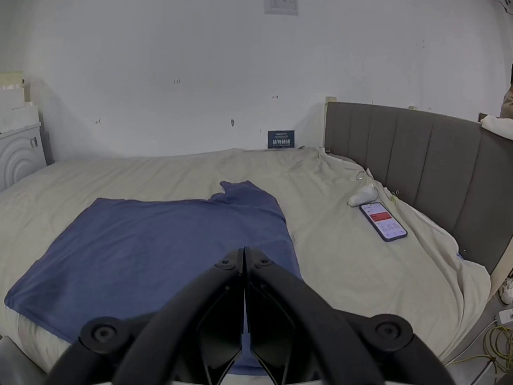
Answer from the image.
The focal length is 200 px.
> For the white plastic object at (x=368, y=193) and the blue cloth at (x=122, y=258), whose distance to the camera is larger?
the white plastic object
